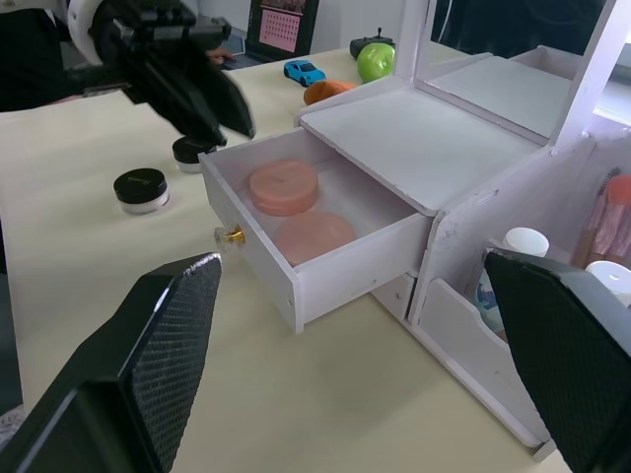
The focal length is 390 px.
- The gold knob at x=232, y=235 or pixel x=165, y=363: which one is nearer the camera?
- Pixel x=165, y=363
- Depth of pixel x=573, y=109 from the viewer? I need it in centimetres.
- About 25.9 centimetres
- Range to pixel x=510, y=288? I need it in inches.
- About 3.5 inches
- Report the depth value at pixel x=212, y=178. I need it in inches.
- About 11.2 inches
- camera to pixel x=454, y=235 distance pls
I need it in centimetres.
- About 24.9 centimetres
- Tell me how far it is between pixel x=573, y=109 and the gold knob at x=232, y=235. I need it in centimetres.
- About 24.6 centimetres
